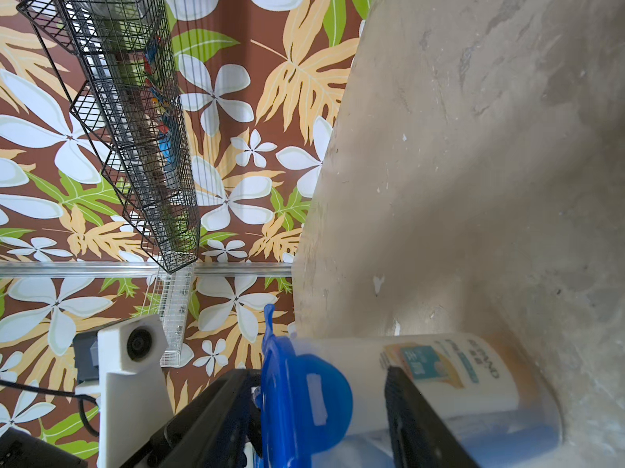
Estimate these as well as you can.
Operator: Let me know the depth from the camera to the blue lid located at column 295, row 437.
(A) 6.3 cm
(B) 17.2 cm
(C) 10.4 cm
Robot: C
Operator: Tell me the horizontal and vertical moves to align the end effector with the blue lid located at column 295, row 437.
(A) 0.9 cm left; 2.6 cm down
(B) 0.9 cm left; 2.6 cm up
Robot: A
